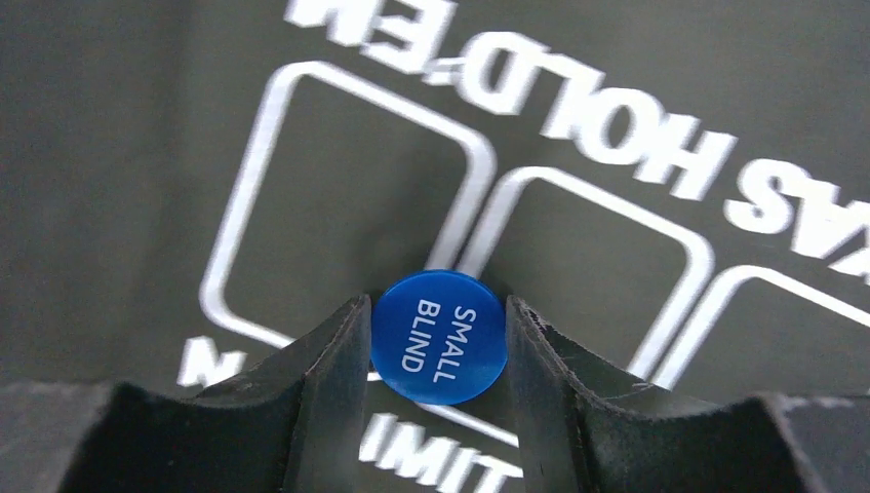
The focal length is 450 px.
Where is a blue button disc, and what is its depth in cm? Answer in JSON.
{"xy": [439, 346], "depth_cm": 14.6}
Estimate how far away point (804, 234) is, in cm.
14.1
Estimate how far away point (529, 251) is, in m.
0.147
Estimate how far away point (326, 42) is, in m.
0.136
